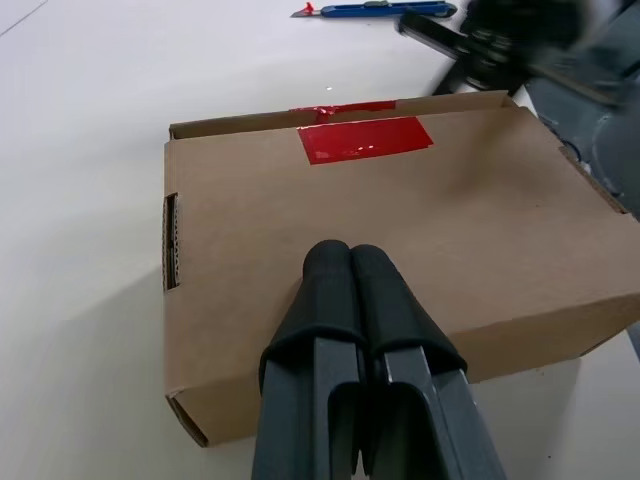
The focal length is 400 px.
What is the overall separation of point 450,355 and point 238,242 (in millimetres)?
70

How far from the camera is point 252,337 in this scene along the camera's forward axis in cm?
9.5

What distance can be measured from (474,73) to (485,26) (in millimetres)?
22

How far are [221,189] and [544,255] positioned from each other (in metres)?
0.102

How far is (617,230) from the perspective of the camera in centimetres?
12.3

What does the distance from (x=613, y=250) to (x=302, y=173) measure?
0.100 metres

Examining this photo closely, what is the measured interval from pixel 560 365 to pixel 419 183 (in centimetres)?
9.2

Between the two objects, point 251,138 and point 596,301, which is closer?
point 596,301

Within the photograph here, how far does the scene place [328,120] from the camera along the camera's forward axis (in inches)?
6.39

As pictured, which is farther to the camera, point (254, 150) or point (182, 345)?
point (254, 150)

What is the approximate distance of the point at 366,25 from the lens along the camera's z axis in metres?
0.325

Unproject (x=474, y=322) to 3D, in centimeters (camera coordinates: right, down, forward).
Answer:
(4.0, 2.1, 10.1)

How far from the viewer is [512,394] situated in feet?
0.469

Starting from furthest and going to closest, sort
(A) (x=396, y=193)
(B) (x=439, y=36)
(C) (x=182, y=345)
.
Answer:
(B) (x=439, y=36) > (A) (x=396, y=193) > (C) (x=182, y=345)

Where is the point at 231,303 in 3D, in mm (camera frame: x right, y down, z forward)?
(-22, 16, 102)

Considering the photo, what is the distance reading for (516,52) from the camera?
186 mm

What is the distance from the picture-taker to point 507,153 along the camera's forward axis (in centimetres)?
14.7

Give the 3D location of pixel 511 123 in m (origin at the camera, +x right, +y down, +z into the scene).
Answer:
(0.079, -0.048, 0.159)

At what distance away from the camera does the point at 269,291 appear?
0.104m

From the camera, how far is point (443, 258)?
0.373 ft

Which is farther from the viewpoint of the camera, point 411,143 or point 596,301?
point 411,143

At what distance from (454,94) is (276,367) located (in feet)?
0.497

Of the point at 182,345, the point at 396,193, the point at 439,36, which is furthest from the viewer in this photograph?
the point at 439,36
